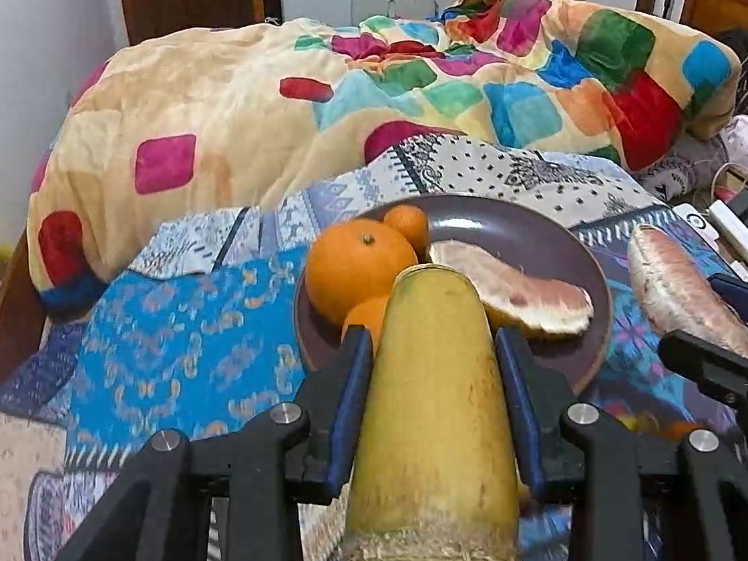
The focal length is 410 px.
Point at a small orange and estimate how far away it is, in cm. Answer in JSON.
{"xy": [407, 218], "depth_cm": 27.0}
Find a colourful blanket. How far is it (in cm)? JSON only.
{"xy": [192, 121], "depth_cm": 47.5}
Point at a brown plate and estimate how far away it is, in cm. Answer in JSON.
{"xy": [525, 239], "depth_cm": 29.2}
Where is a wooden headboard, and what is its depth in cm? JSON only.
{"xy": [740, 1], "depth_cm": 93.2}
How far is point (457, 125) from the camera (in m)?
0.536
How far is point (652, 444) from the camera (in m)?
0.068
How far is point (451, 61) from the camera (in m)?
0.716
